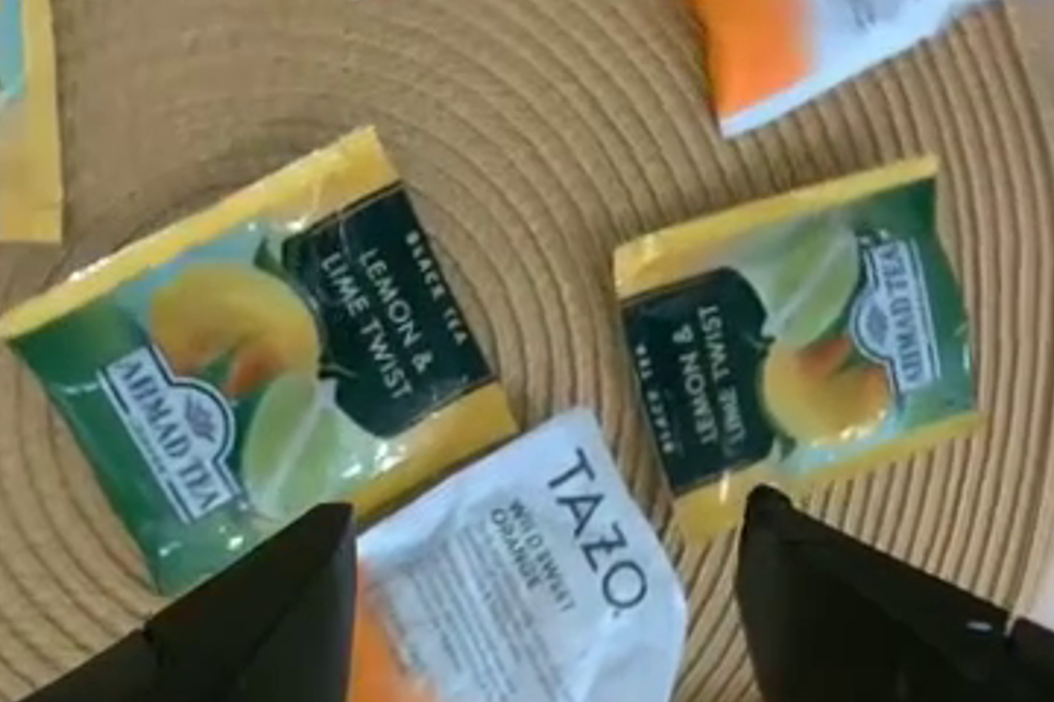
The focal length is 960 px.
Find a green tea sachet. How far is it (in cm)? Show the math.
Pixel: (794, 311)
Opposite edges: (765, 199), (844, 475)
Size in the image = √((844 - 765)² + (475 - 199)²) = 287 px
True size ≈ 6.3 cm
Distance from the camera = focal length · true size / size in the image = 960 · 6.3 / 287 = 21.1 cm
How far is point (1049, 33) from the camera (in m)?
0.218
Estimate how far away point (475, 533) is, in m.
0.186
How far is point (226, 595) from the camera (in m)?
0.081
